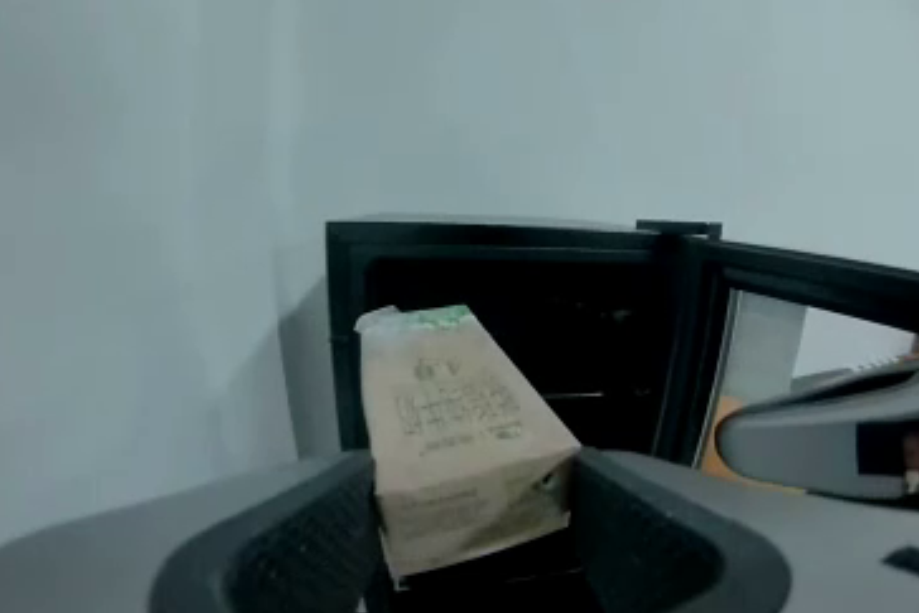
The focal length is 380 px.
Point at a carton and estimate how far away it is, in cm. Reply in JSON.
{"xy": [455, 432], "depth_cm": 9.8}
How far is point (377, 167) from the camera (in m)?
0.660
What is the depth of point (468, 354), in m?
0.124
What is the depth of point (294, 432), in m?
0.687
